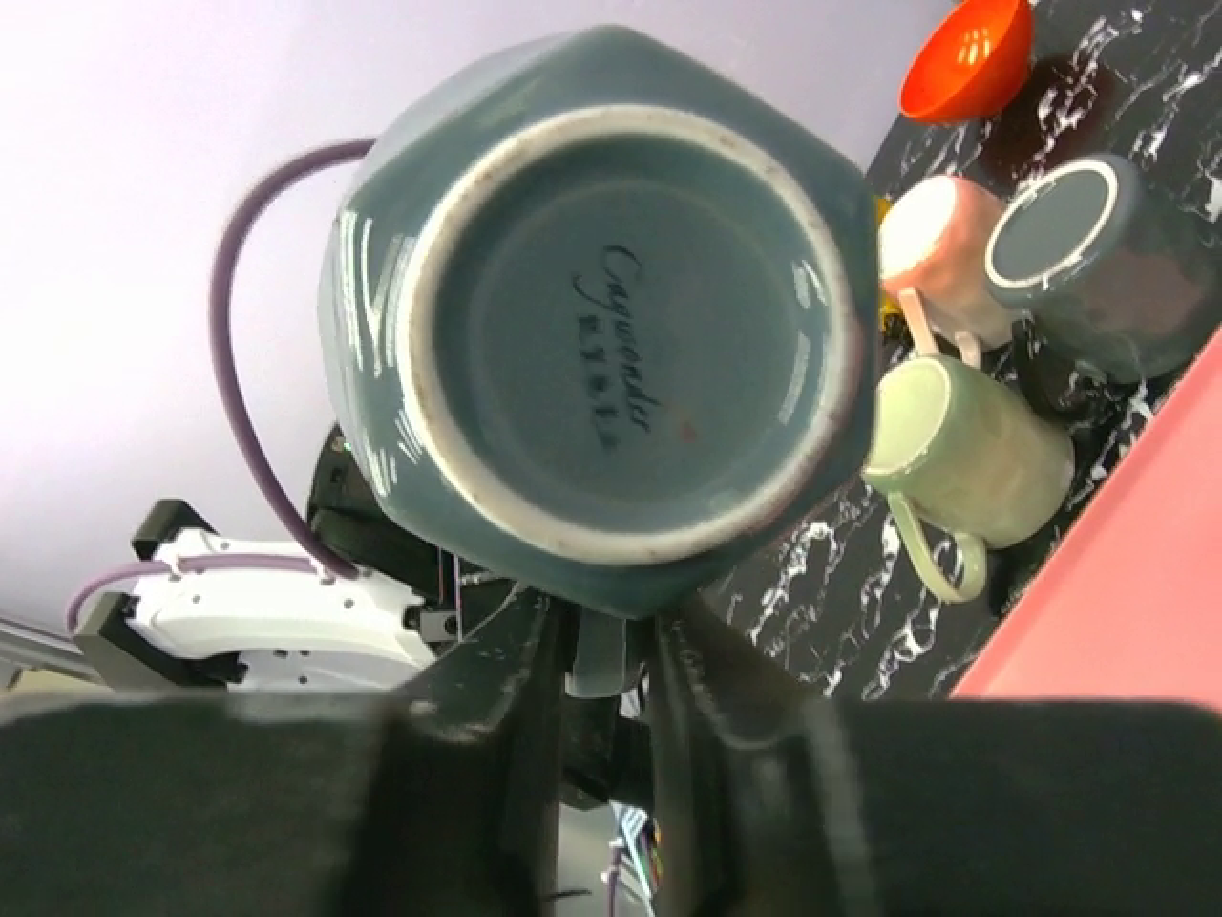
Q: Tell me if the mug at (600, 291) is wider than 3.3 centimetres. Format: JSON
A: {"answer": true}
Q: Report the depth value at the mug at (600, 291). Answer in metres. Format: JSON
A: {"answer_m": 0.080}
